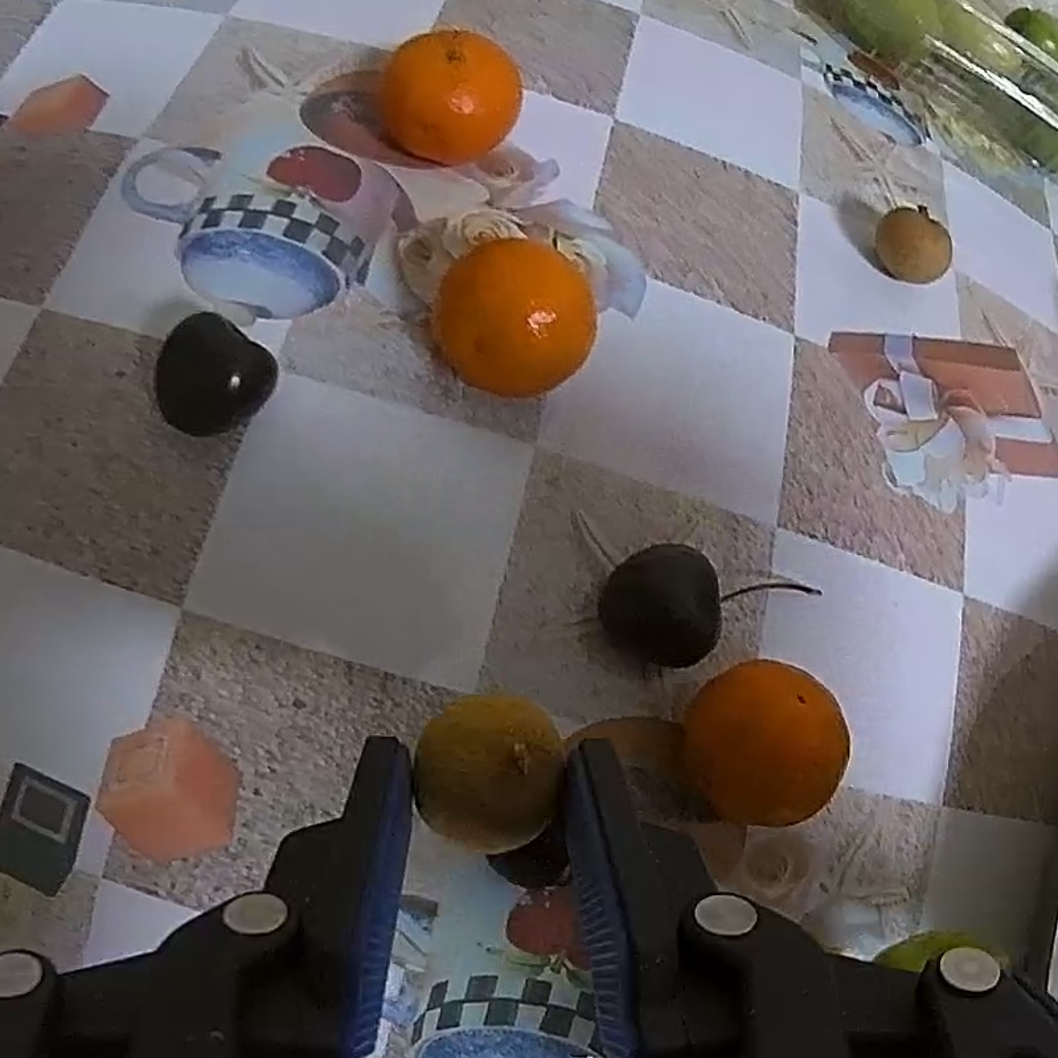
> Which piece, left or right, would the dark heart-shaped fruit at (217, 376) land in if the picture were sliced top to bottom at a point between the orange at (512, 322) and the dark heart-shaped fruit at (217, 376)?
Left
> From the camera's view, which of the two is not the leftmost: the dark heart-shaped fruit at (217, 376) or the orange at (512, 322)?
The orange
